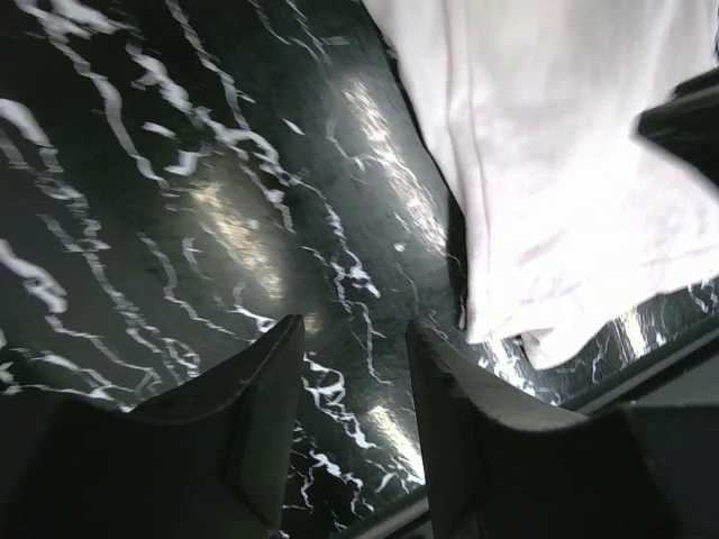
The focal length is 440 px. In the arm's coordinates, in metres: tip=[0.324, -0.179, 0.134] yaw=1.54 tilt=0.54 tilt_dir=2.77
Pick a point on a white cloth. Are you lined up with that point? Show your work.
White cloth: at (590, 224)
Spot straight below the gripper: (317, 234)
Offset right in the image ≈ 0.172 m
Offset up in the image ≈ 0.004 m
Image right, in the arm's axes = (cos(yaw), sin(yaw)) = (cos(1.54), sin(1.54)) = (0.031, 1.000)
Image up, in the arm's axes = (-sin(yaw), cos(yaw)) = (-1.000, 0.031)
Move = offset right * image right + offset up * image up = 0.172 * (0.031, 1.000) + 0.004 * (-1.000, 0.031) = (0.001, 0.172) m
Goal = tip + move = (0.324, -0.179) + (0.001, 0.172) = (0.325, -0.007) m
Distance to move = sqrt(0.001^2 + 0.172^2) = 0.172 m
Lined up (within 0.02 m)? 0.172 >= 0.02, so no
